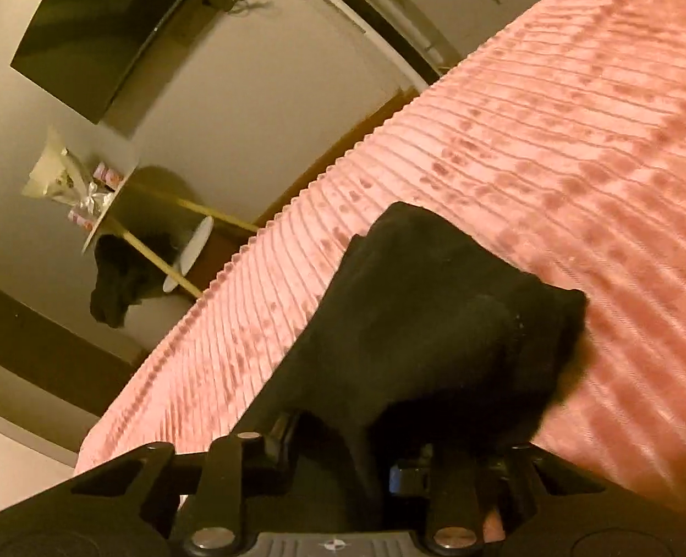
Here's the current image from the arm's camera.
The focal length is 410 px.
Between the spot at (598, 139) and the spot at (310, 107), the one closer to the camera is the spot at (598, 139).
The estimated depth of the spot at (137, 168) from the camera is 5.6 feet.
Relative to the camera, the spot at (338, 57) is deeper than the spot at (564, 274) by 4.5 feet.
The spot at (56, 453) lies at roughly 4.1 feet from the camera.
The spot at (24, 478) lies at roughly 3.5 feet from the camera.
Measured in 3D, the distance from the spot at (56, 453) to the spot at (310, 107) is 5.8 feet.
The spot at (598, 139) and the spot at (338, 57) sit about 5.2 feet from each other.
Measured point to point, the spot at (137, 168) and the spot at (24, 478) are 4.7 feet apart.
